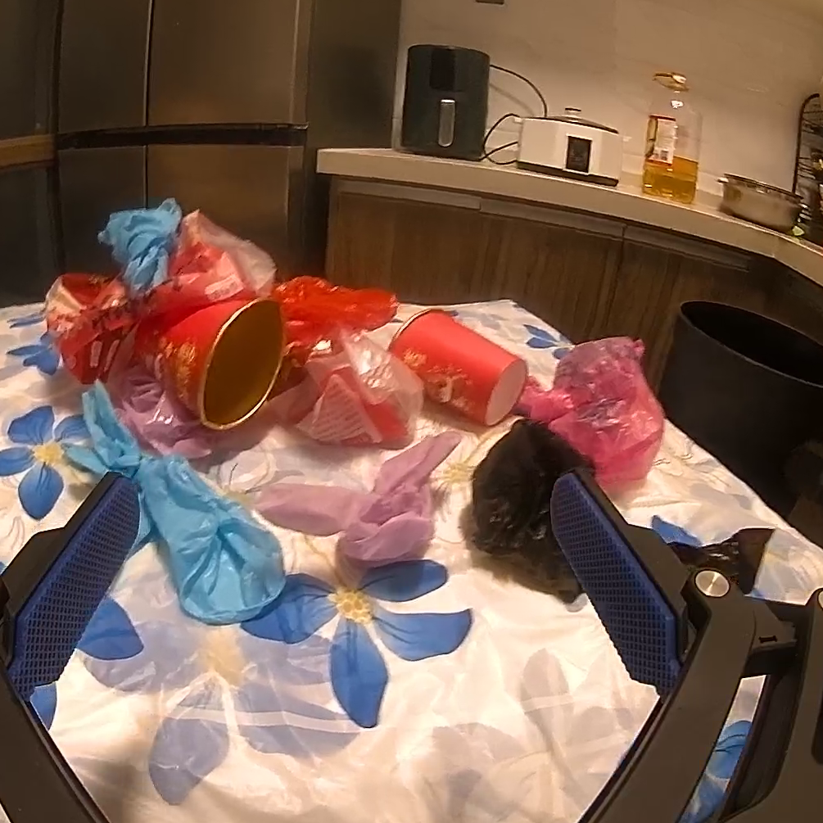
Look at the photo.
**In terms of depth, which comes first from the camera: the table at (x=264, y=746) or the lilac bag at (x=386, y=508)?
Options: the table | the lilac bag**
the table

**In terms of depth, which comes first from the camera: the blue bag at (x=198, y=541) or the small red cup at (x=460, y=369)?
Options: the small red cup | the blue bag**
the blue bag

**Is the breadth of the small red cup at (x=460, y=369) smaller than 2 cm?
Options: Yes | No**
No

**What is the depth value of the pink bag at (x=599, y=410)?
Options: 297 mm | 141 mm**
297 mm

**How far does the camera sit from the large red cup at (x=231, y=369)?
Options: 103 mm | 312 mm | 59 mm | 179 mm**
312 mm

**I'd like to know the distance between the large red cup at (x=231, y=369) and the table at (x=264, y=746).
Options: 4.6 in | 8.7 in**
8.7 in

